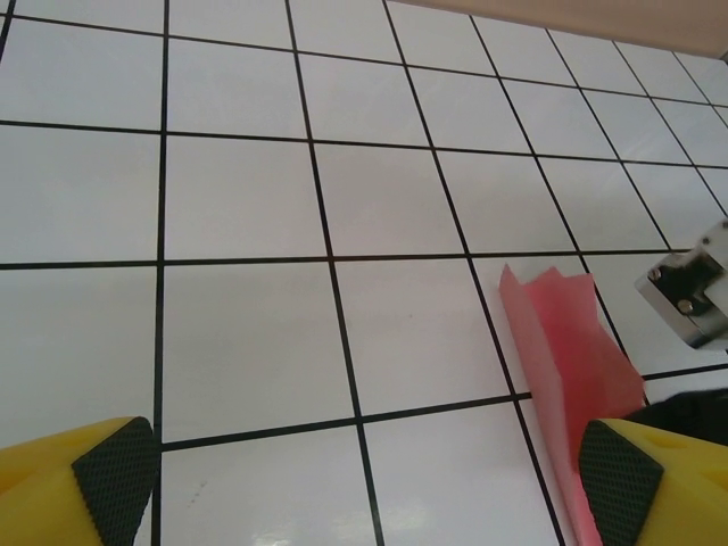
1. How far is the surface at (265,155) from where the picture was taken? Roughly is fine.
0.31m
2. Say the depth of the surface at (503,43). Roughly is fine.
0.47m
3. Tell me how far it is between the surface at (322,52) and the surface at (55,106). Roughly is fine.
0.21m
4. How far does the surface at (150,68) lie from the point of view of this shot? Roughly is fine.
0.32m
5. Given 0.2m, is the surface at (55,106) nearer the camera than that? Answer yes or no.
No
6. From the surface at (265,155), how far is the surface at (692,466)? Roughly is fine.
0.29m
